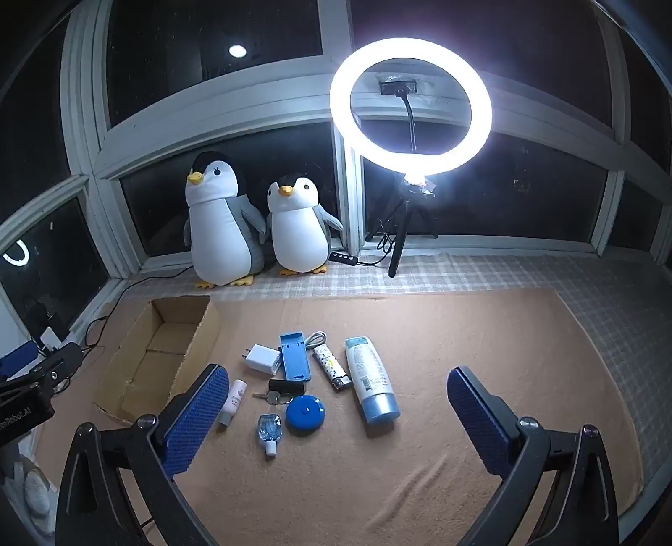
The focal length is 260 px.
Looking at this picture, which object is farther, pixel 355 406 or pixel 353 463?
pixel 355 406

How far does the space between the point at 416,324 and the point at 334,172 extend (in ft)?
1.215

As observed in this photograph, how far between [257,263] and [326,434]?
0.394 meters

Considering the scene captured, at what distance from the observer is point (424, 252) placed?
1.981ft

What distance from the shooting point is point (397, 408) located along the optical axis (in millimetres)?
287

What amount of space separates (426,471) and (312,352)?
0.240 meters

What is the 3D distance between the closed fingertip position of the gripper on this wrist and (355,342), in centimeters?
25.2

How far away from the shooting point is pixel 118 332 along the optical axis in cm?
44.7

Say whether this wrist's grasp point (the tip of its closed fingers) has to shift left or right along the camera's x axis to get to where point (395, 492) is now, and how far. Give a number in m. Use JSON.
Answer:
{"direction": "right", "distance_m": 0.064}

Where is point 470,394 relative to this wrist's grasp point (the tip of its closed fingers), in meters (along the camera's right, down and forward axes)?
(0.050, 0.003, -0.044)

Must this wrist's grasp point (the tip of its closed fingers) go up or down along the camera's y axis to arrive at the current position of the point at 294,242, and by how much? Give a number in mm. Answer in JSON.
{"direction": "up", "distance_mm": 136}

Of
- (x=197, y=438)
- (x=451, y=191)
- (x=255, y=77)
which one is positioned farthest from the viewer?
(x=451, y=191)

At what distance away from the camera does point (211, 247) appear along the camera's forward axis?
1.620 feet

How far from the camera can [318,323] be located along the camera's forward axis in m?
0.443

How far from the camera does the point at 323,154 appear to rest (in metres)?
0.514

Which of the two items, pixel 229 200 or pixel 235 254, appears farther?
pixel 235 254

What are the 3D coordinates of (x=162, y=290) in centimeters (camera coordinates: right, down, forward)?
(-45.6, -0.5, 57.0)

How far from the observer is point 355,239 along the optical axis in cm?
58.7

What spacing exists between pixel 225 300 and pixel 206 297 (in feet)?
0.316

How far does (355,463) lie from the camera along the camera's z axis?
25.5 centimetres

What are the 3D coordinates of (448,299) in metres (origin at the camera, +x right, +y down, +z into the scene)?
(0.212, 0.014, 0.463)

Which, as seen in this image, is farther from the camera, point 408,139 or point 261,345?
point 408,139

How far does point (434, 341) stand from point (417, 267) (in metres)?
0.213

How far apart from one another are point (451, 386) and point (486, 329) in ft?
1.176

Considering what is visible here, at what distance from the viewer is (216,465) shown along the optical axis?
250mm

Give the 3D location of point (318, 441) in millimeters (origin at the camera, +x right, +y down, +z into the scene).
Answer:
(-23, 183, 282)

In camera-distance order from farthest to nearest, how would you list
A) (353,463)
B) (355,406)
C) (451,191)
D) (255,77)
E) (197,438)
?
(451,191) → (255,77) → (355,406) → (353,463) → (197,438)
